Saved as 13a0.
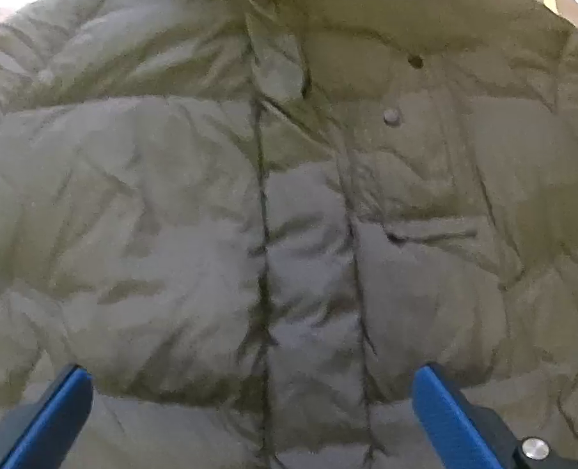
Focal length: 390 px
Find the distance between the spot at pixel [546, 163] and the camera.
0.207 metres
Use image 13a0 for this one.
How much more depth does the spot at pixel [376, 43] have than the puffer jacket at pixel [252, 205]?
0.036 metres
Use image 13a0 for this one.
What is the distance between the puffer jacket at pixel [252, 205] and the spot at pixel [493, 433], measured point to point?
0.168 metres
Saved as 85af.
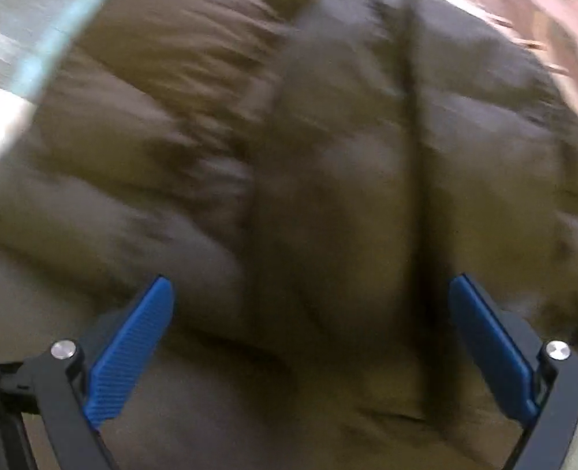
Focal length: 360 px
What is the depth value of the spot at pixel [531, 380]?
0.065 metres
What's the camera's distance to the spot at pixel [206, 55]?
0.197 metres
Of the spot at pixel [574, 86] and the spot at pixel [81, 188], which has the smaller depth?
the spot at pixel [81, 188]
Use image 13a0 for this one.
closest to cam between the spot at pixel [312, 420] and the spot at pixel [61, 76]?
the spot at pixel [312, 420]
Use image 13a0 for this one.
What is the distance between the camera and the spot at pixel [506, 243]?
0.187 metres
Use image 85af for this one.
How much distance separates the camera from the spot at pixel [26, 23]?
0.210 metres
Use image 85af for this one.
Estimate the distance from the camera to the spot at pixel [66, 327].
0.198 metres
